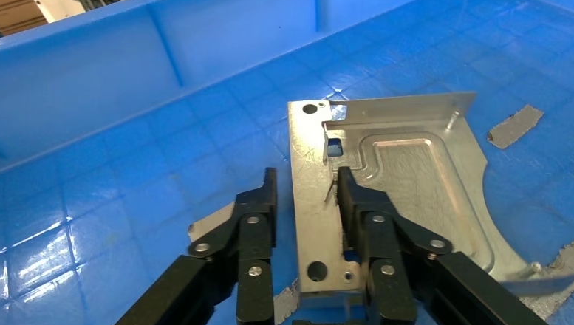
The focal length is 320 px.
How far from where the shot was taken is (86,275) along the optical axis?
0.649ft

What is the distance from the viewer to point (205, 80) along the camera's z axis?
0.31 m

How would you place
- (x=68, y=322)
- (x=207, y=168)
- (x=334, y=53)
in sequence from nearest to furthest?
(x=68, y=322), (x=207, y=168), (x=334, y=53)

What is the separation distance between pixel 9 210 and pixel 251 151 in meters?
0.19

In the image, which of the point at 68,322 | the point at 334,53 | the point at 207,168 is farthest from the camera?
the point at 334,53

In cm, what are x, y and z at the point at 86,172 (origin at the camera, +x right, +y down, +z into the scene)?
(-16.1, 0.8, 25.6)

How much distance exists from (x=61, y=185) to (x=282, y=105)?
7.49 inches

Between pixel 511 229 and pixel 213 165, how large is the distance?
0.21 m

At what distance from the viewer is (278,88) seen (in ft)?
1.01

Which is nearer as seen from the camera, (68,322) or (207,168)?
(68,322)

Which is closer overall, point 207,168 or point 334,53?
point 207,168

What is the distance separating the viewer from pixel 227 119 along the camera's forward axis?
0.929ft

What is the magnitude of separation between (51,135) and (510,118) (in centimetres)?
38.0

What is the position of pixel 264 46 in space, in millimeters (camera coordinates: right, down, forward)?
(-23, -115, 323)

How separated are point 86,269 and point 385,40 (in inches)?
13.31

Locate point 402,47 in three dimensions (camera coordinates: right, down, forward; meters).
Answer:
(0.120, -0.119, 0.336)

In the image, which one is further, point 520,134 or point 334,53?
point 334,53

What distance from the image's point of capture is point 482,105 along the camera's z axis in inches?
10.73

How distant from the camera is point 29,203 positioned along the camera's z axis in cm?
24.0

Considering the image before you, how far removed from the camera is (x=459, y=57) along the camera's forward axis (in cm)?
31.7

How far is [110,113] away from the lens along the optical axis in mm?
283

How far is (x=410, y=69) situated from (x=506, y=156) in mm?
122

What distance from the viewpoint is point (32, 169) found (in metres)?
0.26
